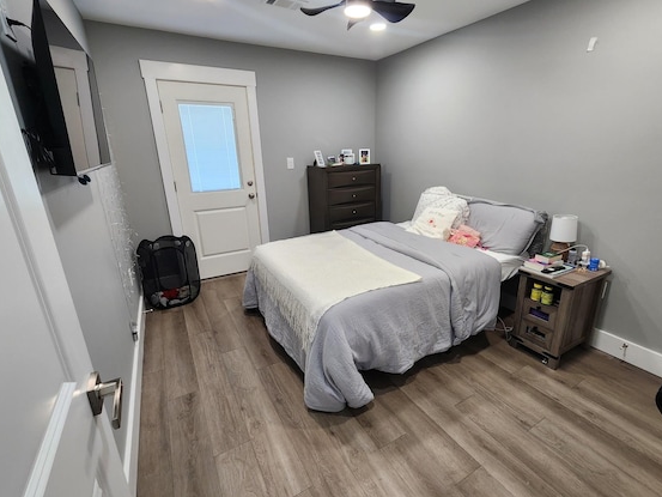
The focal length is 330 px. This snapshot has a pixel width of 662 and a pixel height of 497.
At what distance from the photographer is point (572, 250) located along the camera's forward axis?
2311mm

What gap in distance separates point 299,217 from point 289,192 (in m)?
0.35

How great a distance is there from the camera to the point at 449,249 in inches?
98.3

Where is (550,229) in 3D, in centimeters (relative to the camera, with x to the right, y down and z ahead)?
(173, -15, 250)

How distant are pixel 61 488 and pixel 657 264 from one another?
2861 mm

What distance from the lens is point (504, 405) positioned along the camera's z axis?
1.84 metres

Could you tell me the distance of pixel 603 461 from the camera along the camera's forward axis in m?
1.48

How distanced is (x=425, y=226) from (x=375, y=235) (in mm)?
494

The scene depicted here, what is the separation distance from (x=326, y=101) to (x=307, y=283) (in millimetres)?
2776

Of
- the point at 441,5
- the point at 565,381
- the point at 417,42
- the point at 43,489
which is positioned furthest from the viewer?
the point at 417,42

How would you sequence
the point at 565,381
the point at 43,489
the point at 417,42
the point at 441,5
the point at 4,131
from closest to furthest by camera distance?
1. the point at 43,489
2. the point at 4,131
3. the point at 565,381
4. the point at 441,5
5. the point at 417,42

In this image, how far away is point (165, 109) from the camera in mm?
3305

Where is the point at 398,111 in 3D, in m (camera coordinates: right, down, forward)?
(0.82, -1.64, 3.95)

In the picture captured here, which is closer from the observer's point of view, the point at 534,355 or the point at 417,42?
the point at 534,355

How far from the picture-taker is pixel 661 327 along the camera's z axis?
6.49ft

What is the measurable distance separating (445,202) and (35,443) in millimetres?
3024

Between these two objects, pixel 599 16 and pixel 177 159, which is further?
pixel 177 159

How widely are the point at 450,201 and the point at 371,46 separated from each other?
76.6 inches

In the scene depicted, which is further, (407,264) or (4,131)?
(407,264)

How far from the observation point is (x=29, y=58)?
114 cm

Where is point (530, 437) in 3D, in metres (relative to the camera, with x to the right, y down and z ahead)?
(1.02, 0.97, 1.63)

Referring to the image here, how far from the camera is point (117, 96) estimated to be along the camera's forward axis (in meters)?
3.13

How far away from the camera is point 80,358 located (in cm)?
73
